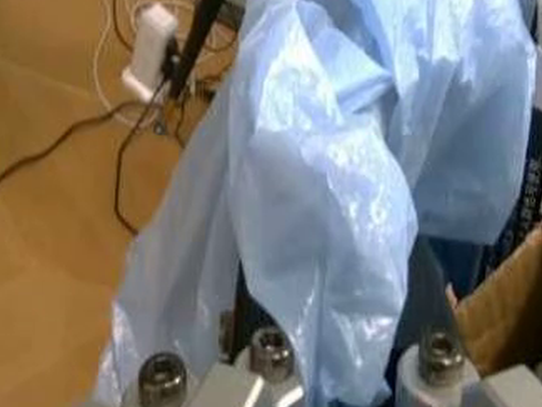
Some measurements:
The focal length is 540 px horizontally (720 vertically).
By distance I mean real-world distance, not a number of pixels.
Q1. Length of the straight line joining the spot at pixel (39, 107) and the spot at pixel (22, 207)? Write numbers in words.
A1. two hundred eighteen millimetres

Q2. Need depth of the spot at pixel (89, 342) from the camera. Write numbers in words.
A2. nine hundred sixty-eight millimetres

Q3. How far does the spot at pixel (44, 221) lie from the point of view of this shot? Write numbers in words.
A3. one thousand fifty-six millimetres

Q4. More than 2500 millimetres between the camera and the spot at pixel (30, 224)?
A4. no

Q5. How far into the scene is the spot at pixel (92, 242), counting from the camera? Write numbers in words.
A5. one thousand seventy-eight millimetres

